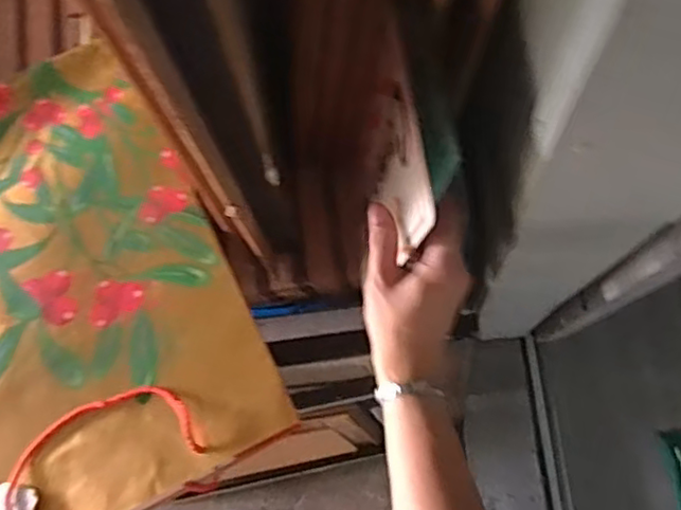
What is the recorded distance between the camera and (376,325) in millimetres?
502

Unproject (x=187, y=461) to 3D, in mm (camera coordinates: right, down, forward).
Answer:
(-115, 165, 563)

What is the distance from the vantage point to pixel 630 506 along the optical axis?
4.386ft

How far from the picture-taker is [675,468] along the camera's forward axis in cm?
131.6

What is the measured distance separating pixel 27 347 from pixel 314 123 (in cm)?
31.1

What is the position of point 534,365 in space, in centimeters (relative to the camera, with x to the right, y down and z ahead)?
(40.8, 23.1, 136.8)

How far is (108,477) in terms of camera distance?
572mm

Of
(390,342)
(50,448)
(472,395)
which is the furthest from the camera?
(472,395)

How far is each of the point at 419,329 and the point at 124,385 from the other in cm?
26.5

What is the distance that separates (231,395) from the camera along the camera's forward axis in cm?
58.5

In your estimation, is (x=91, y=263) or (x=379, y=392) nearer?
(x=379, y=392)

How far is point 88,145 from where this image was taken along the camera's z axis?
2.205ft

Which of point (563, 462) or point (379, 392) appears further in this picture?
point (563, 462)

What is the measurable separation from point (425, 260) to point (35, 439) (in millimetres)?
354

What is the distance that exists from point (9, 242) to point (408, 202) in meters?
0.37

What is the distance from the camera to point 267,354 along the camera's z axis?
595 millimetres

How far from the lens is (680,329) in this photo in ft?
4.35

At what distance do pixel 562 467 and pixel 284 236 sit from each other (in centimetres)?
91.5

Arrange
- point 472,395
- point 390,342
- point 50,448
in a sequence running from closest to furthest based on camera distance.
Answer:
1. point 390,342
2. point 50,448
3. point 472,395

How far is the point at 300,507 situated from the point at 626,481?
67.4 cm

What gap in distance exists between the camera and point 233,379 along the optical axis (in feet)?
1.94

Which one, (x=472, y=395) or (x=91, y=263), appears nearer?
(x=91, y=263)

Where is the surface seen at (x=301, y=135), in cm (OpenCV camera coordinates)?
(-3.0, -10.9, 64.5)
